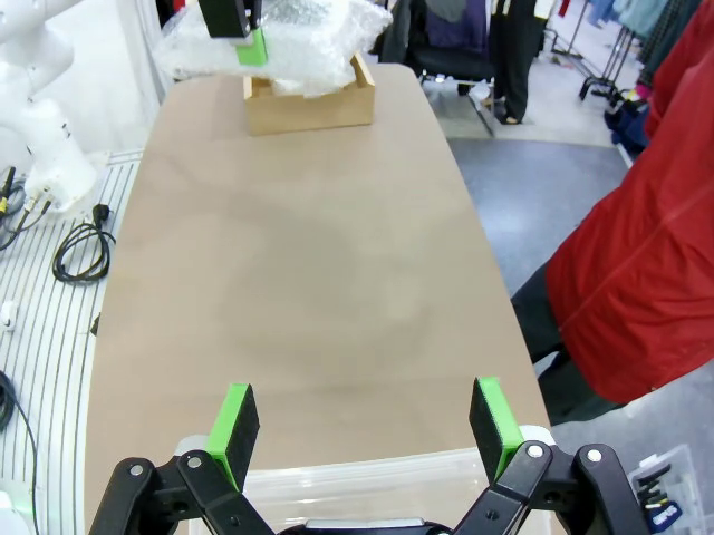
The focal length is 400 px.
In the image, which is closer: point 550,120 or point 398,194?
point 398,194

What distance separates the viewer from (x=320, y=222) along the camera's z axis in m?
0.622

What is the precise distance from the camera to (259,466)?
42.0 cm

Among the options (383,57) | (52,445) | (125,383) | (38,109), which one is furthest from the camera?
(383,57)

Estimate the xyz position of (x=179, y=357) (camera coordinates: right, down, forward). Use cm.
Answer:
(-23.2, 10.5, 48.8)

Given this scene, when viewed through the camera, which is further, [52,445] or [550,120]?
[550,120]

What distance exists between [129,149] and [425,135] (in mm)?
1768

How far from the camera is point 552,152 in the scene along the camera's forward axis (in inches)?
87.92

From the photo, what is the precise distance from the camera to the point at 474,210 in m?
0.653

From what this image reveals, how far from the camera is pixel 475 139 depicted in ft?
7.273

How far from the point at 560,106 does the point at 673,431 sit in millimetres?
2326

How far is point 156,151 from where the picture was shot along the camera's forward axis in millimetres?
711

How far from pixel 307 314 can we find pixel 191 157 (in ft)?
1.325

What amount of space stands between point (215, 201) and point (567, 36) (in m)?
4.345

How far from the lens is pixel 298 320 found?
52.8cm

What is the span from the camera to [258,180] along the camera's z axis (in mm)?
669

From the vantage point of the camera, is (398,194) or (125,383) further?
(398,194)

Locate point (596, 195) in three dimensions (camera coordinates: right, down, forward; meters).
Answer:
(1.385, -0.470, 2.055)

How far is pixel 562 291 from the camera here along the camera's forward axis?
67.1 centimetres

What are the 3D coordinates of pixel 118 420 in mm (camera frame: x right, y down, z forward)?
(-303, 183, 432)

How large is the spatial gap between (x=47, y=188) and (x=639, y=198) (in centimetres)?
113.6

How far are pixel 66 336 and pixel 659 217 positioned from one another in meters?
0.986

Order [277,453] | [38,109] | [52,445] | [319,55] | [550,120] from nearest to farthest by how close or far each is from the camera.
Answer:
1. [319,55]
2. [277,453]
3. [52,445]
4. [38,109]
5. [550,120]
